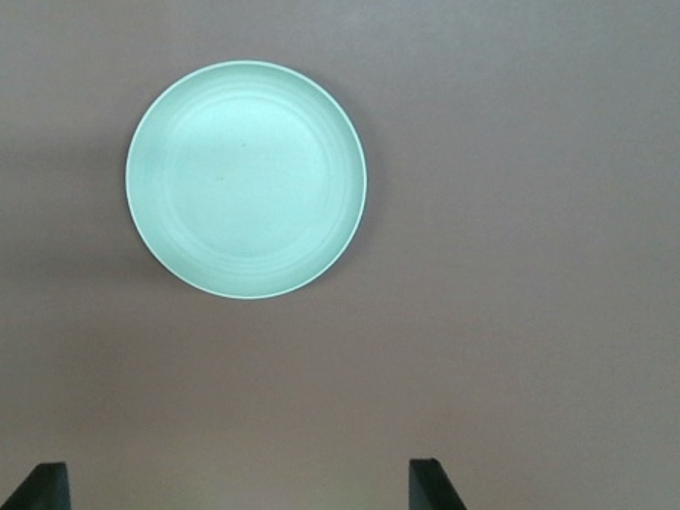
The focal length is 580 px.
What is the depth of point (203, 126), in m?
0.540
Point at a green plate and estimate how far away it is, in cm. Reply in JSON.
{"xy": [243, 178], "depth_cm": 55.6}
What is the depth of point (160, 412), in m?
0.642
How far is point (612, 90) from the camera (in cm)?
53.0
